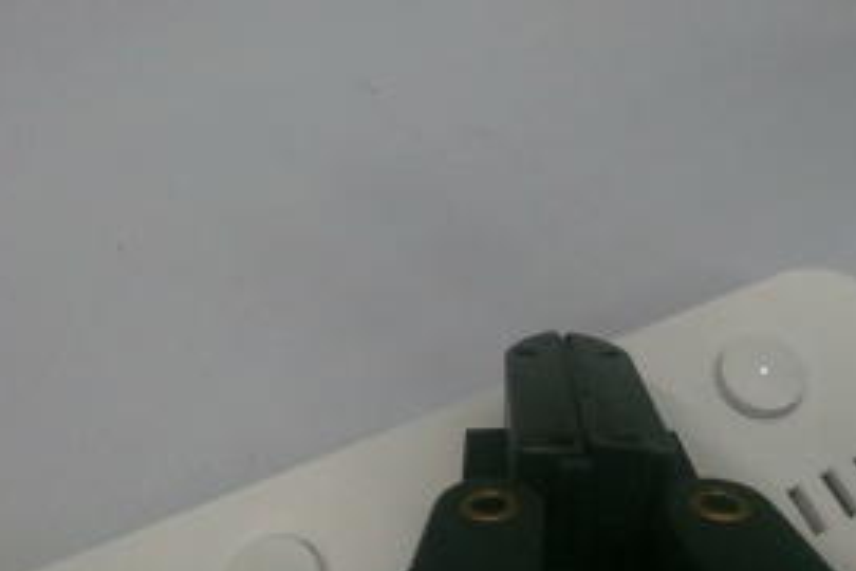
> Tell me the distance between the round white button located at (762, 369) and the power strip located at (829, 401). I need it in mm.
12 mm
> How wide should I open the fingers to get around the round white button in mm?
15 mm
> The power strip — depth?
A. 40 mm
B. 68 mm
C. 117 mm
D. 23 mm
C
